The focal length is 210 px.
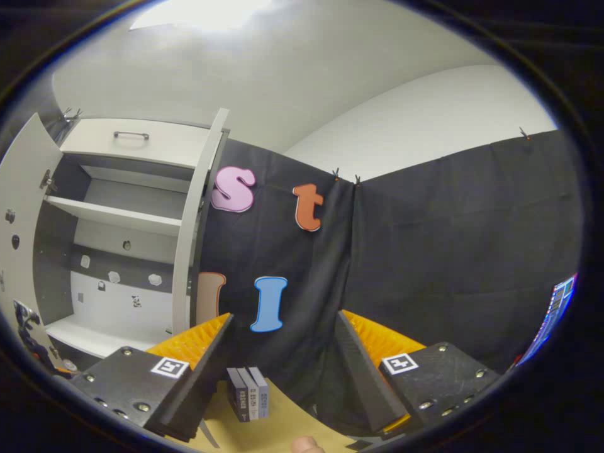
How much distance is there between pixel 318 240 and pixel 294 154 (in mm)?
1300

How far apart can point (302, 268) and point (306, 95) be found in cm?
147.2

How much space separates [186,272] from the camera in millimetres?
189

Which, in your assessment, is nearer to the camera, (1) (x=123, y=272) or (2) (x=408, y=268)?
(1) (x=123, y=272)

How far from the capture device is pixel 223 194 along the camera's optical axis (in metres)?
0.782

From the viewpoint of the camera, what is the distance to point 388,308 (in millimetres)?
781

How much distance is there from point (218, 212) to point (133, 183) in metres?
0.385

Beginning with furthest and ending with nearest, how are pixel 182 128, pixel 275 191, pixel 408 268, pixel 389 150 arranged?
pixel 389 150, pixel 275 191, pixel 408 268, pixel 182 128

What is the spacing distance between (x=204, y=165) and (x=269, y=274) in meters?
0.716

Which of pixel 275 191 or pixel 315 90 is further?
pixel 315 90

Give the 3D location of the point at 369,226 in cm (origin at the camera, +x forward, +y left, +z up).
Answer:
(101.1, -35.3, -0.1)

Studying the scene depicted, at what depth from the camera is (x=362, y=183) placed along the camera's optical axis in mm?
1124

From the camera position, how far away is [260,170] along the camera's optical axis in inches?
35.98

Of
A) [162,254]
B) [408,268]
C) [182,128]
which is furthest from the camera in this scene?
[408,268]

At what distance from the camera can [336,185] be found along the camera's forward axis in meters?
1.136

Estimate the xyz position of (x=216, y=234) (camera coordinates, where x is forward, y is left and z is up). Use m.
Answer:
(0.768, 0.349, -0.039)

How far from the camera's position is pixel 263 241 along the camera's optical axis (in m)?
0.858

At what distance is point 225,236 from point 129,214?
46.0 centimetres

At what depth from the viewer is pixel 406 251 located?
0.816 meters

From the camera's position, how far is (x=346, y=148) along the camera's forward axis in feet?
4.509

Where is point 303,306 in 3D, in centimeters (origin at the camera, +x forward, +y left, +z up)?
(90.7, -1.5, -44.3)

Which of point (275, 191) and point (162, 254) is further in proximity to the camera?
point (275, 191)

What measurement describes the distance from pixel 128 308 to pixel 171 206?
0.494m
